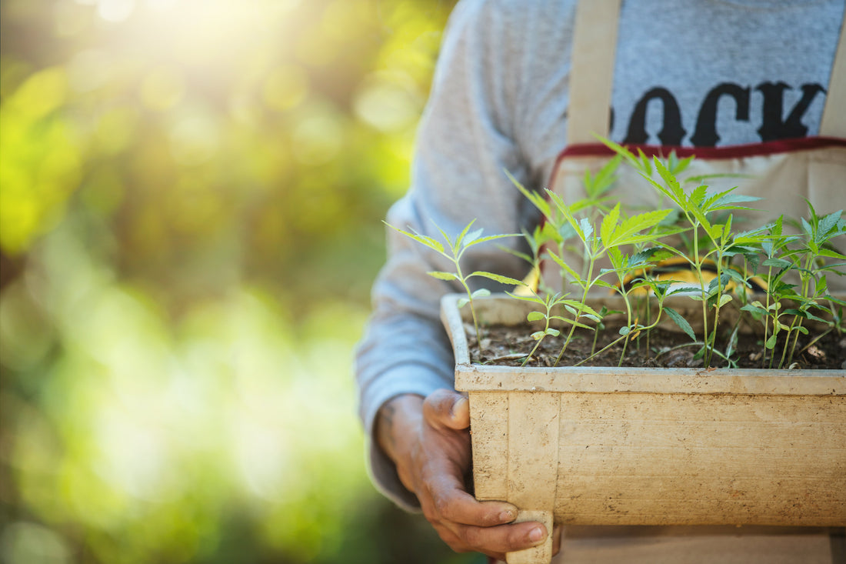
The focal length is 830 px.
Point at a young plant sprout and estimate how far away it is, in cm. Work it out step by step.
Location: (456, 261)
Edges: (436, 225), (481, 352)
Apparent size = √((481 − 436)² + (352 − 225)²) = 135 px
True size ≈ 10.6 cm
Depth = focal length × true size / apparent size = 830 × 10.6 / 135 = 65.2 cm
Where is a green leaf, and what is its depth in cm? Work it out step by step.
Location: (636, 228)
Edges: (606, 245), (669, 210)
Apparent size = √((669 − 606)² + (245 − 210)²) = 72 px
True size ≈ 5.2 cm
Depth = focal length × true size / apparent size = 830 × 5.2 / 72 = 59.9 cm
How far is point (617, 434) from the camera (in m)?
0.631
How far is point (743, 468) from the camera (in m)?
0.643
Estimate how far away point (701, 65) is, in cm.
92.0
